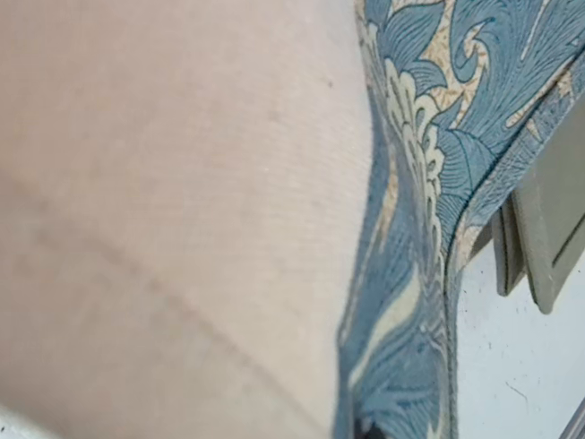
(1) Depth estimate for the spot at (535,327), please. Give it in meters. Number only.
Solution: 0.331
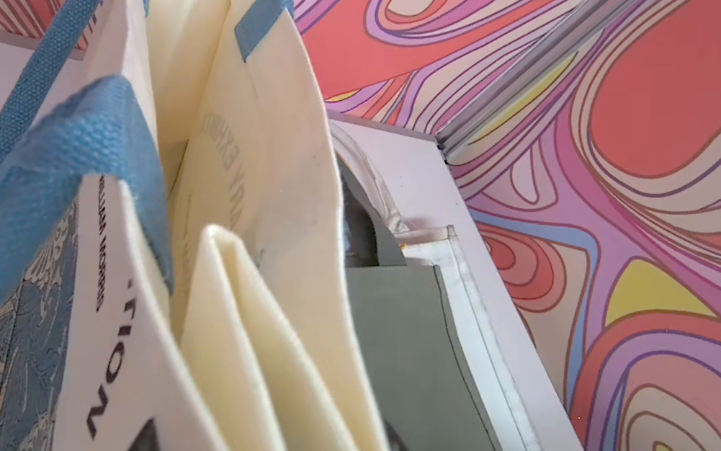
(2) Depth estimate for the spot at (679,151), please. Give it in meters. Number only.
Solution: 0.688
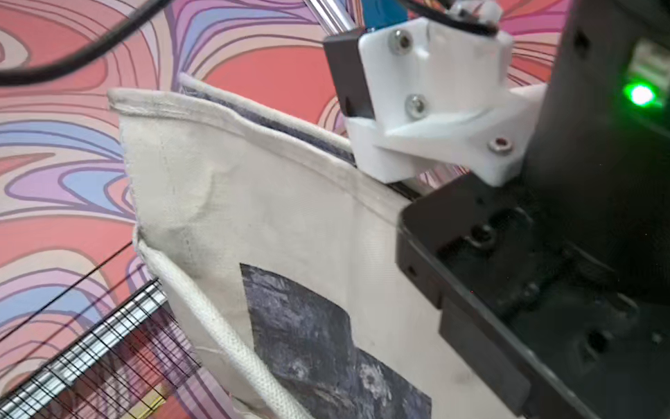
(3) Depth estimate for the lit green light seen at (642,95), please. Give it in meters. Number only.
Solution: 0.067
